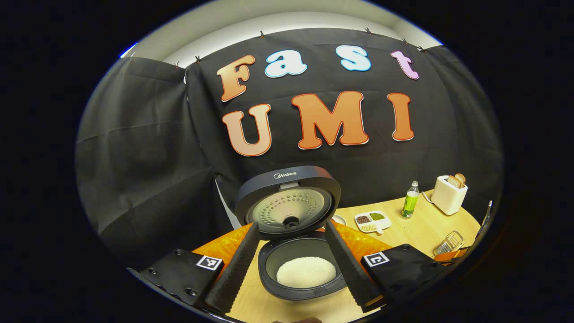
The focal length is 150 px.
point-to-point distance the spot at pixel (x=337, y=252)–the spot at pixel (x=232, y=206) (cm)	112.0
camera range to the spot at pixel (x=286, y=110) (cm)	69.9
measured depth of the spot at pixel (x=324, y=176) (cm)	24.1
